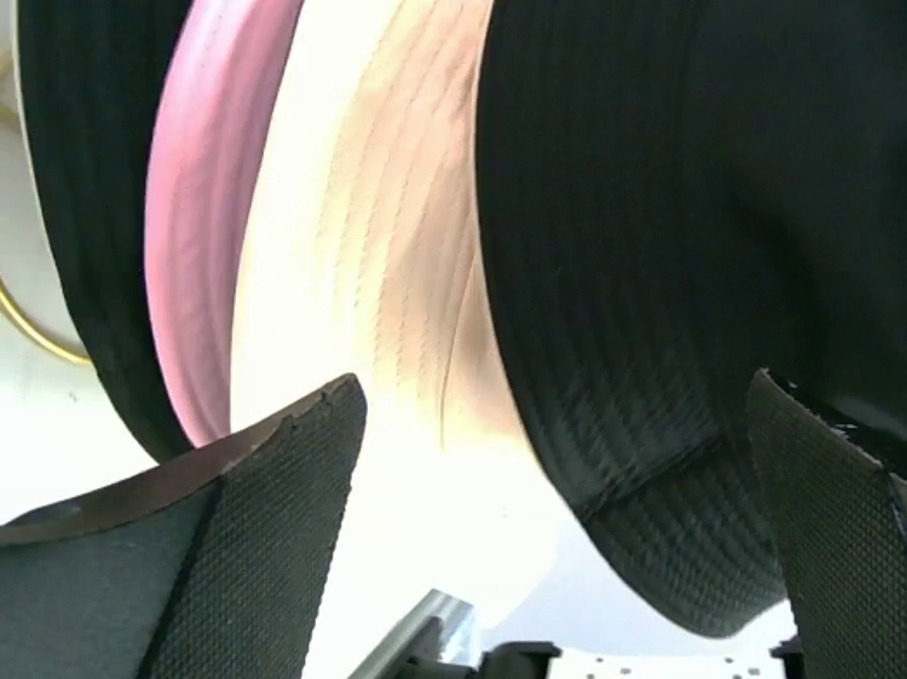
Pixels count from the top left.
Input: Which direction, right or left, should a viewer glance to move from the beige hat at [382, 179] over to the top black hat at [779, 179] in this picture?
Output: right
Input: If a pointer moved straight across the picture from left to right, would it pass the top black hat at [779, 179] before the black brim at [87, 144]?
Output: no
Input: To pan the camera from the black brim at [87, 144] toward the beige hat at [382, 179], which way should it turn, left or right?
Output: right
